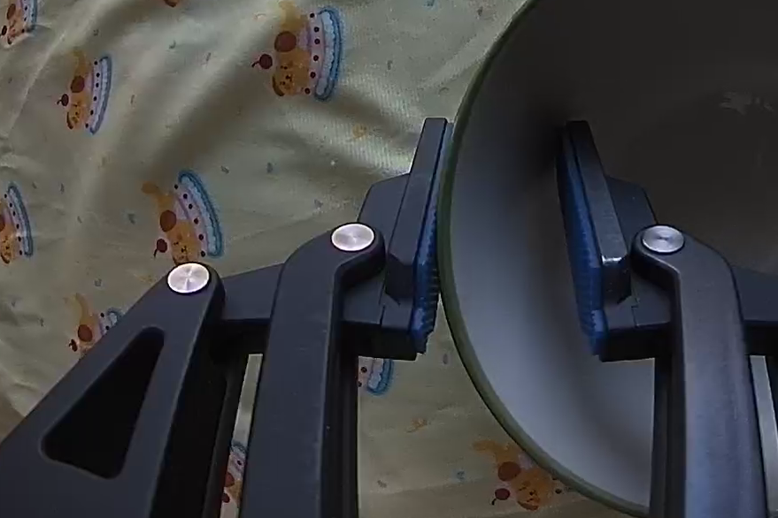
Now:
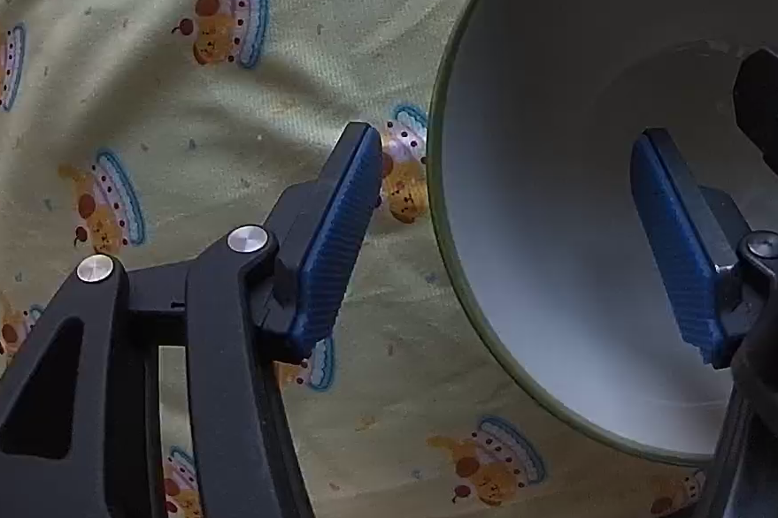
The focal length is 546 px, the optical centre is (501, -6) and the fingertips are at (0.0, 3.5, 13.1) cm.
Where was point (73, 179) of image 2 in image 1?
[155, 196]
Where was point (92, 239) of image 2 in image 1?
[171, 251]
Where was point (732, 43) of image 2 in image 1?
[754, 92]
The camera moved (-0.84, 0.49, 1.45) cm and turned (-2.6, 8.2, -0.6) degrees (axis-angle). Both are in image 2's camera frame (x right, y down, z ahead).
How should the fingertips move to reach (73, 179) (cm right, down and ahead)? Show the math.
In image 1: (155, 196)
Lens distortion: too large to triangulate
Depth ≈ 14.7 cm
Right of the camera ≈ -15.9 cm
Down from the camera ≈ 6.8 cm
From the fingertips = (right, down, depth) - fingertips = (-15.9, 6.8, 14.7) - (0.0, 3.5, 13.1) = (-15.9, 3.3, 1.6) cm
Between the fingers? no
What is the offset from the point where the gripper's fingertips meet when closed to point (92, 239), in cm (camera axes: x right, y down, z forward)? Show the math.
In image 1: (171, 251)
Lens distortion: too large to triangulate
Depth ≈ 14.2 cm
Right of the camera ≈ -14.9 cm
Down from the camera ≈ 9.0 cm
From the fingertips = (right, down, depth) - fingertips = (-14.9, 9.0, 14.2) - (0.0, 3.5, 13.1) = (-14.9, 5.5, 1.1) cm
Between the fingers? no
